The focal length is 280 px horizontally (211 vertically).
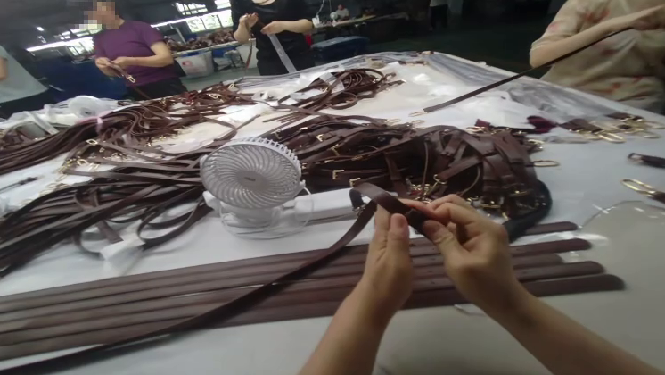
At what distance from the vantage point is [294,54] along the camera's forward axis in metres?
1.67

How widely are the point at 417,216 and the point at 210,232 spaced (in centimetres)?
41.1

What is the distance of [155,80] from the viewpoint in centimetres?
179.5

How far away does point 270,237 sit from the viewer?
0.51m

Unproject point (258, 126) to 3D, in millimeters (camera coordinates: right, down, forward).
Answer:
(-277, -300, 989)

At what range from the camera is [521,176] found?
1.581 feet

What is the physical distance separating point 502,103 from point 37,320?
1.15 metres

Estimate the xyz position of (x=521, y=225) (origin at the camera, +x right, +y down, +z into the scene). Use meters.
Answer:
(0.279, 0.072, 0.457)

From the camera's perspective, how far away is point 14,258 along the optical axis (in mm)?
548

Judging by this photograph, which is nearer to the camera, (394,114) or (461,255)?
(461,255)

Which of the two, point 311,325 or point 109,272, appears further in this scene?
point 109,272

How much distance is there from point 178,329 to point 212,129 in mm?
886

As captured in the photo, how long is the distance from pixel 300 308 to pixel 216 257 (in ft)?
0.65

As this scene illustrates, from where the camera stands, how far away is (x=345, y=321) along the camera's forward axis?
28.1 centimetres

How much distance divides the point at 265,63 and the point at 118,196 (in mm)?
1553

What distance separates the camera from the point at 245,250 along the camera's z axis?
1.634ft

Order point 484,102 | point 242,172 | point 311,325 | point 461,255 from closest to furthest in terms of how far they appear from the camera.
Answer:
point 461,255, point 311,325, point 242,172, point 484,102

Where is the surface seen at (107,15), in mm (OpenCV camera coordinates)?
(-1297, -1312, 1374)

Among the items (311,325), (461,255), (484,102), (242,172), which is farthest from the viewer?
(484,102)

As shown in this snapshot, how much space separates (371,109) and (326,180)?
0.53 metres

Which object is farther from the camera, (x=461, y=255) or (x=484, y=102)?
(x=484, y=102)

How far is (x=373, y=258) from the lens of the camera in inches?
11.49

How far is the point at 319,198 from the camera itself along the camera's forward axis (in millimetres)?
526
